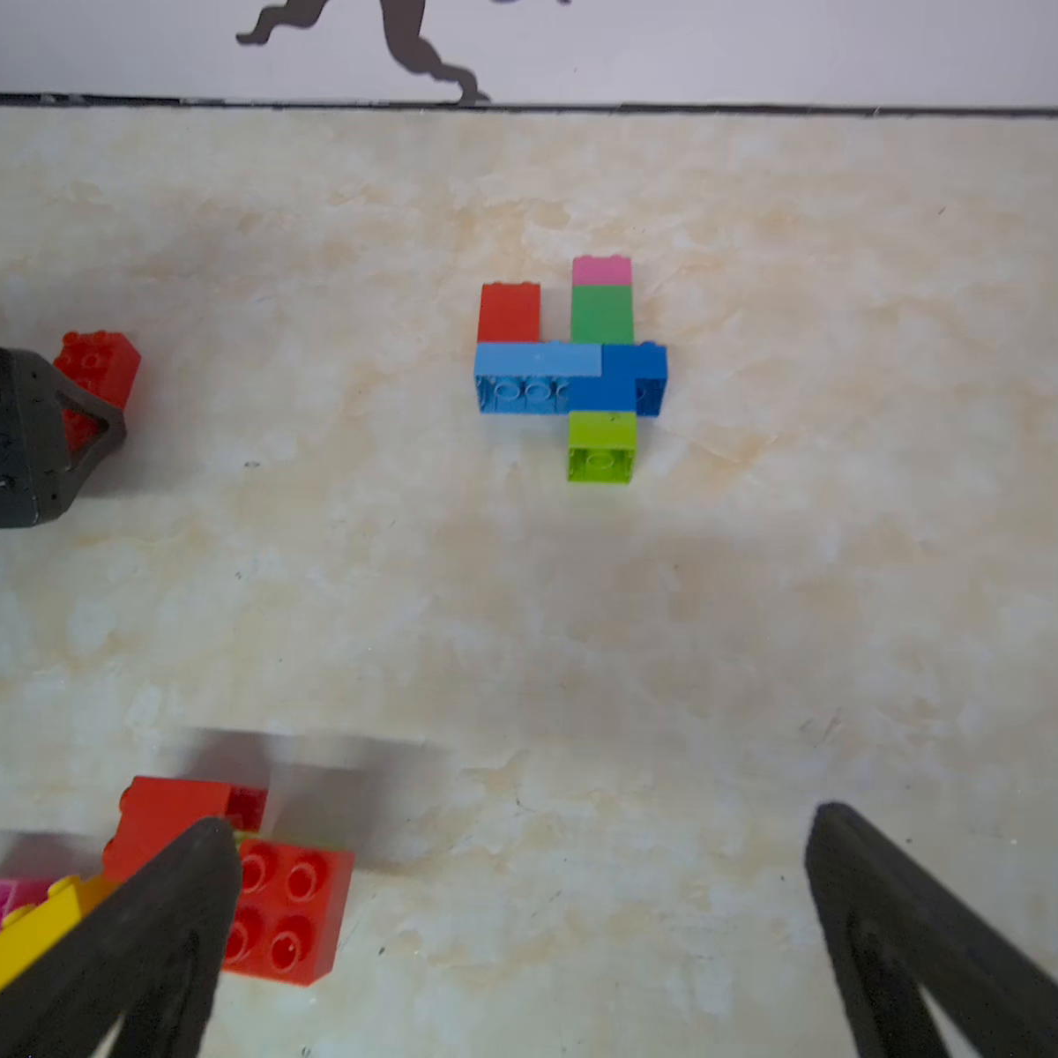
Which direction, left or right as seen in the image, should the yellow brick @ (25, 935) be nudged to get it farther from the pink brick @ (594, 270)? left
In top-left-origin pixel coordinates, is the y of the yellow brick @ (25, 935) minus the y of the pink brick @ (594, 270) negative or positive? positive
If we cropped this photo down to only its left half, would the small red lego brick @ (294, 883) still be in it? yes
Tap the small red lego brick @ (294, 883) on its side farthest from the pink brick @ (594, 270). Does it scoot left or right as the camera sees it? right
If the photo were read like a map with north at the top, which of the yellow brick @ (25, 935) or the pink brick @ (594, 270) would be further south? the yellow brick
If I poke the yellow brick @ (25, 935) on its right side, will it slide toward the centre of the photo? no
